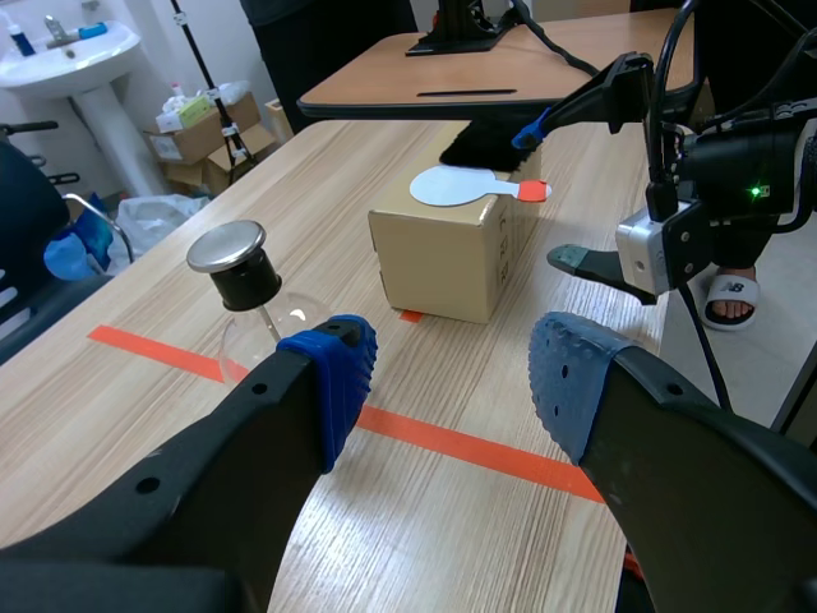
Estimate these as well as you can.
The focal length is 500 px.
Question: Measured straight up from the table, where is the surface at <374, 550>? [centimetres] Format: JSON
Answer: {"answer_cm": 0.0}

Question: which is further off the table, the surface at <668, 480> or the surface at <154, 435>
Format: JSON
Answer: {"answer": "surface at <668, 480>"}

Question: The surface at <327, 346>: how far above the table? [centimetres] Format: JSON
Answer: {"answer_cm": 22.4}

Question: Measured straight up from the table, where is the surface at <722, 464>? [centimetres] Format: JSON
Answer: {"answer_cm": 22.5}

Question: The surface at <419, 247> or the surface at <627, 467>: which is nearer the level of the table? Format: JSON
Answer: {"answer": "surface at <419, 247>"}

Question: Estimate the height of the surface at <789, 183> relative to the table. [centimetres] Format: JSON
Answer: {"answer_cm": 13.4}

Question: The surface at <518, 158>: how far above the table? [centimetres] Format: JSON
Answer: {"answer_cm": 10.6}

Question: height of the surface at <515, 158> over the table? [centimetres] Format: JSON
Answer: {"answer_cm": 10.6}

